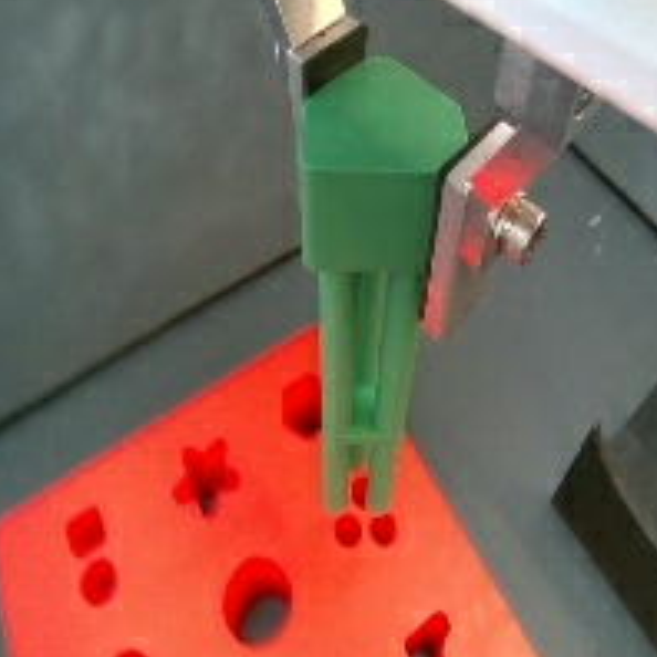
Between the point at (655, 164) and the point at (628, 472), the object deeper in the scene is the point at (655, 164).
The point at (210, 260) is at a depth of 429 millimetres.
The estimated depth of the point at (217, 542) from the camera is 290 millimetres.
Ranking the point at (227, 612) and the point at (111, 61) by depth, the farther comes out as the point at (111, 61).
